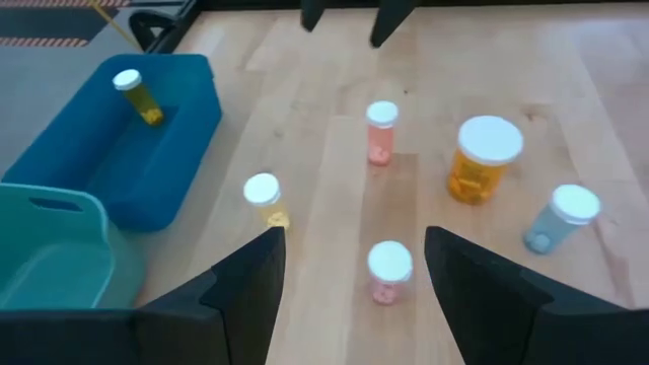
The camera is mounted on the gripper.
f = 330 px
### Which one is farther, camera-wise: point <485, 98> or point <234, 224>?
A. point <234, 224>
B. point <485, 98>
B

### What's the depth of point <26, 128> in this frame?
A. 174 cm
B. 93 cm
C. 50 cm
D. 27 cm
A

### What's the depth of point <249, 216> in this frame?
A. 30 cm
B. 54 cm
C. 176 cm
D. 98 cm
A

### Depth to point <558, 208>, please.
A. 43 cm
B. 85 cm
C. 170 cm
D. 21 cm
D

